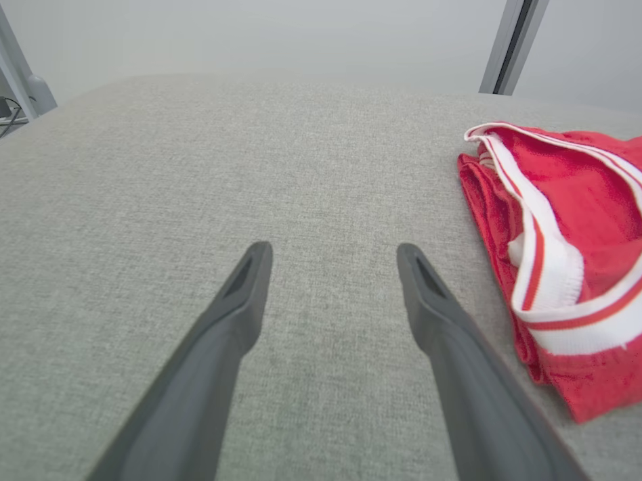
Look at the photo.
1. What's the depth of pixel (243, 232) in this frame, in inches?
The camera is 8 in from pixel (243, 232).
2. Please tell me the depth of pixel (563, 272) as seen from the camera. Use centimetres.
Roughly 13 cm.
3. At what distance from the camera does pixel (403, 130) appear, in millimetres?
Maybe 281 mm.
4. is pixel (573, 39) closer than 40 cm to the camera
No.
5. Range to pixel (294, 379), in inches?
Roughly 5 in from the viewpoint.
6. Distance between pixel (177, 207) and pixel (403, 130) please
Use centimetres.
About 19 cm apart.
